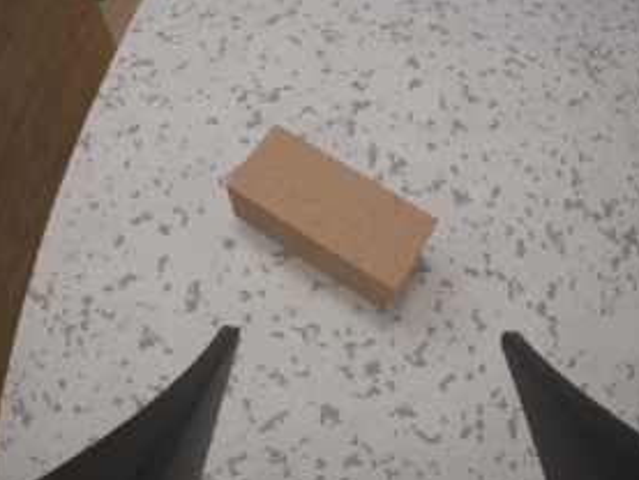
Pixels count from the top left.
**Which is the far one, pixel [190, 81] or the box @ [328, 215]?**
pixel [190, 81]

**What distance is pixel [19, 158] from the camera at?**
~68.5 cm

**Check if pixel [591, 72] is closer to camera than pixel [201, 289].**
no

